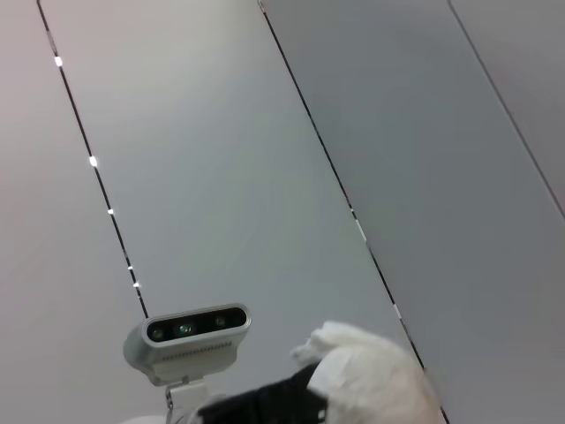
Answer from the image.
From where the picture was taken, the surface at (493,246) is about 0.71m away.
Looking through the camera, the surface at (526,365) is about 0.72m away.
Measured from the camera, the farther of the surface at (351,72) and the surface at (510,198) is the surface at (351,72).
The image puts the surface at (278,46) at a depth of 1.07m.
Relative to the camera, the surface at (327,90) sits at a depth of 0.95m.
